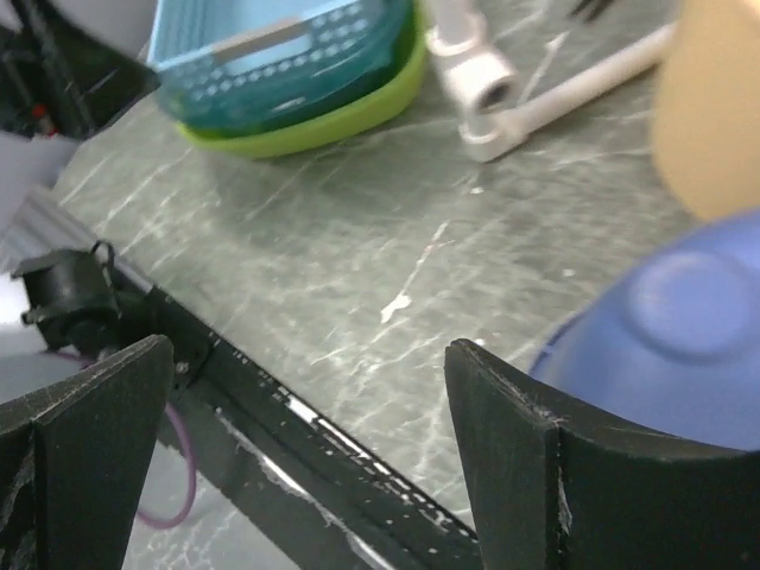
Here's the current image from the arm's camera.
I'm aiming for the blue container at 691,350: left or right from here?

right

Could you work out how far sideways the hand needs to shift to line up with the tan container at 736,119? Report lengths in cm. Number only. Positive means right.

+22.9

